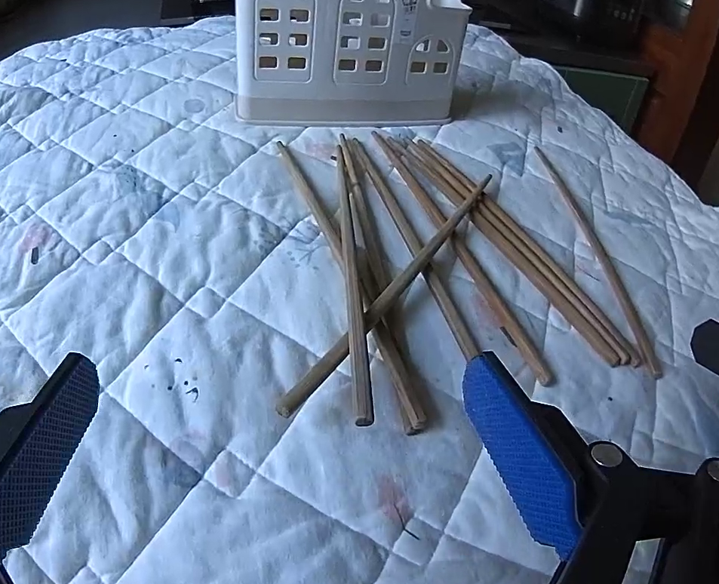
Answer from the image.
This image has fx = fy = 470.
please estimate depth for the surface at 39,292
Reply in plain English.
The estimated depth of the surface at 39,292 from the camera is 21.1 cm.

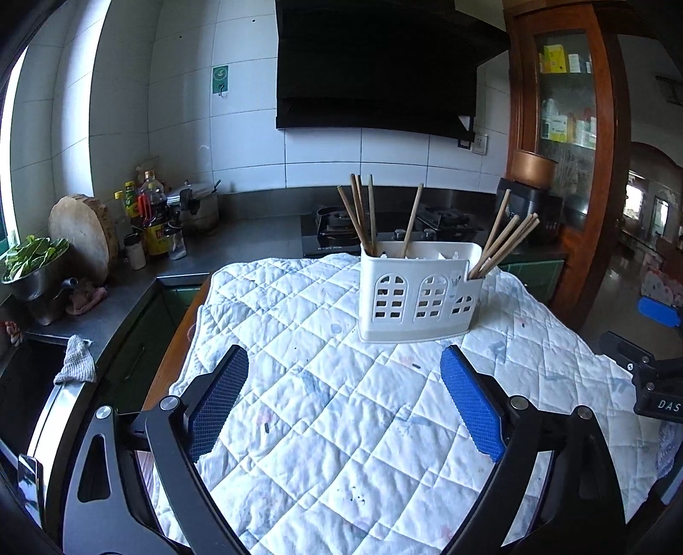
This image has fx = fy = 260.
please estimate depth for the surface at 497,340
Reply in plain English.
The estimated depth of the surface at 497,340 from the camera is 39.2 cm.

